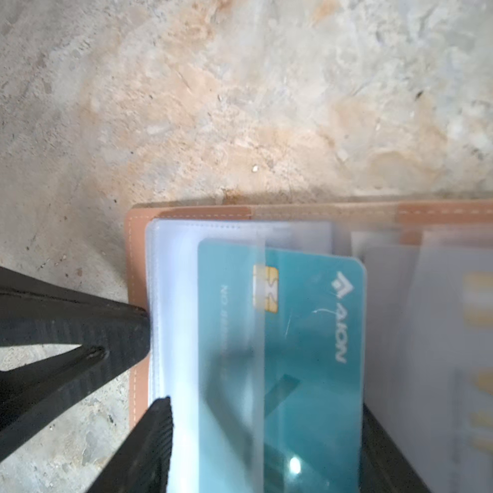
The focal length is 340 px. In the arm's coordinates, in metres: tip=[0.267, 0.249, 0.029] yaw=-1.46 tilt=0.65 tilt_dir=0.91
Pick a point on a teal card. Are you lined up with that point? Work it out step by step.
Teal card: at (290, 370)
Going straight down, the gripper lands at: (258, 412)
Offset right in the picture: about 0.011 m
Offset up in the picture: about 0.016 m
Picture right, in the arm's axes = (cos(yaw), sin(yaw)) = (cos(-1.46), sin(-1.46)) = (0.111, -0.994)
Picture up, in the arm's axes = (-sin(yaw), cos(yaw)) = (0.994, 0.111)
Move = offset right * picture right + offset up * picture up = 0.011 * (0.111, -0.994) + 0.016 * (0.994, 0.111) = (0.017, -0.009) m
New position = tip + move = (0.267, 0.249) + (0.017, -0.009) = (0.284, 0.240) m
Distance to move = sqrt(0.017^2 + (-0.009)^2) = 0.019 m
Lined up (within 0.02 m)? 0.019 < 0.02, so yes
